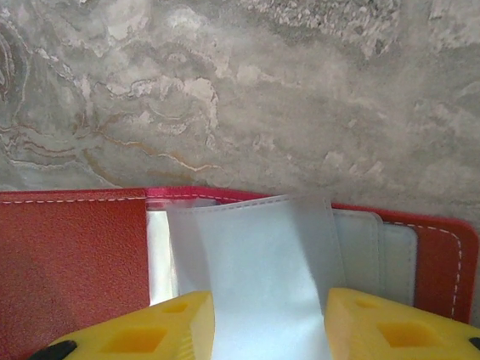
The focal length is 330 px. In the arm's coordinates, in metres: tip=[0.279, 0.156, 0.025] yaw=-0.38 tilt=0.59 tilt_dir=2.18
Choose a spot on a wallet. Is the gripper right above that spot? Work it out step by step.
Wallet: at (85, 229)
Spot straight below the gripper: (281, 296)
Error right in the image: about -0.082 m
Error up in the image: about 0.013 m
Image right, in the arm's axes = (cos(yaw), sin(yaw)) = (cos(-0.38), sin(-0.38)) = (0.929, -0.371)
Image up, in the arm's axes = (-sin(yaw), cos(yaw)) = (0.371, 0.929)
Move = error right * image right + error up * image up = -0.082 * (0.929, -0.371) + 0.013 * (0.371, 0.929) = (-0.071, 0.042) m
New position = tip + move = (0.279, 0.156) + (-0.071, 0.042) = (0.208, 0.198) m
Length of the move = sqrt((-0.071)^2 + 0.042^2) = 0.082 m
Lined up (within 0.02 m)? 0.082 >= 0.02, so no
